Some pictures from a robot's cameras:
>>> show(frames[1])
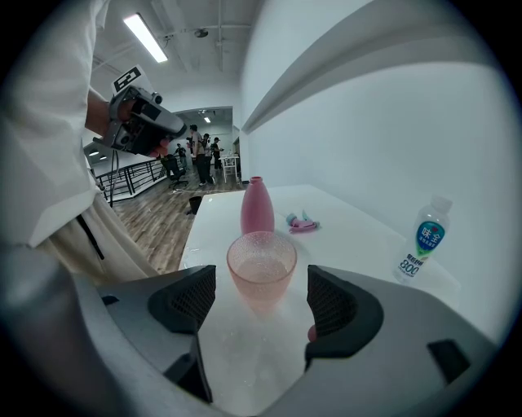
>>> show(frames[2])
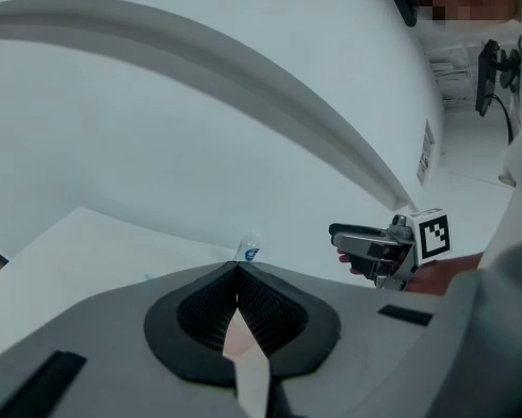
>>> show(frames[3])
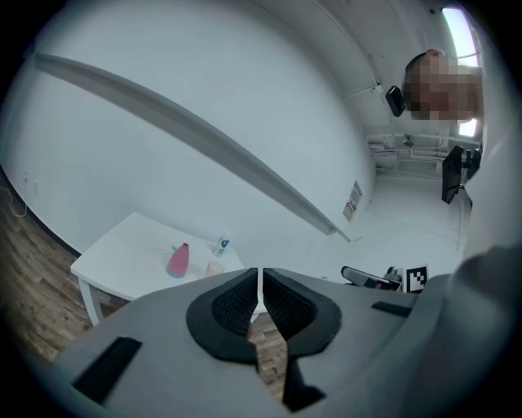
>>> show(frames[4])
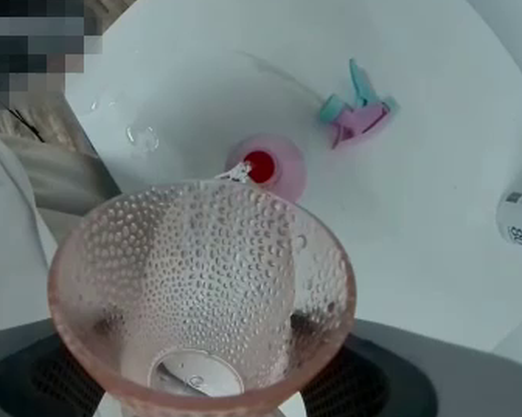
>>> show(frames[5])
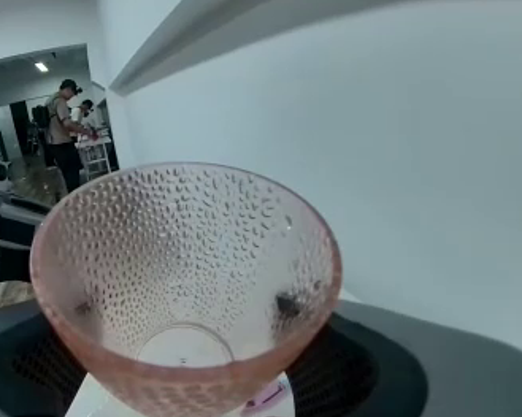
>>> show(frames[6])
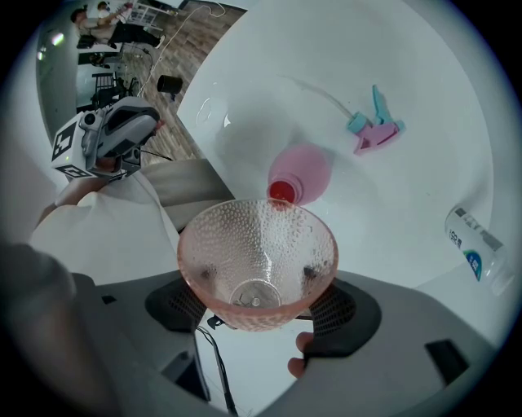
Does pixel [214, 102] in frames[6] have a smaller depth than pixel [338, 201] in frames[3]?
Yes
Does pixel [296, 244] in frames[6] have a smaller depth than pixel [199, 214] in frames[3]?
Yes
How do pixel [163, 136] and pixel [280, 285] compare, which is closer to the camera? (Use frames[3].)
Pixel [280, 285]
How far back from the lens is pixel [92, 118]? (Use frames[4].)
302mm
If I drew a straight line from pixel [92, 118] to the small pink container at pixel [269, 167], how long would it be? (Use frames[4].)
334mm
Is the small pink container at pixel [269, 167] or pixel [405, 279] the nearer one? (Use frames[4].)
The small pink container at pixel [269, 167]
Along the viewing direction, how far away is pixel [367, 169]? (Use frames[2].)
988mm
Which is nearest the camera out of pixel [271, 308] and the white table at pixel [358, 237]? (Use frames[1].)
Pixel [271, 308]
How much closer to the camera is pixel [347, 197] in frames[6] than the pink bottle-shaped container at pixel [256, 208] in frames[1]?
57mm
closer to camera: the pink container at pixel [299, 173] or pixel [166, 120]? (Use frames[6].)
The pink container at pixel [299, 173]
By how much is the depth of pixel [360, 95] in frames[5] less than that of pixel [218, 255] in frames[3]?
332mm
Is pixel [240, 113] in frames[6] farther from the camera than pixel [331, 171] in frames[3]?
No
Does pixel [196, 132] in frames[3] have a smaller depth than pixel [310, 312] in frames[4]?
No
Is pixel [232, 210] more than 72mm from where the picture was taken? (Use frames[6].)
Yes
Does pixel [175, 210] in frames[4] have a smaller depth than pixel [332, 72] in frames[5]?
Yes
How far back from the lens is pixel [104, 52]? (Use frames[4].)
288mm
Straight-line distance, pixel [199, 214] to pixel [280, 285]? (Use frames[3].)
920mm
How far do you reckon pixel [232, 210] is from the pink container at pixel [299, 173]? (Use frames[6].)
63mm
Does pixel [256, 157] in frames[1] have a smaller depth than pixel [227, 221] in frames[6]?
No
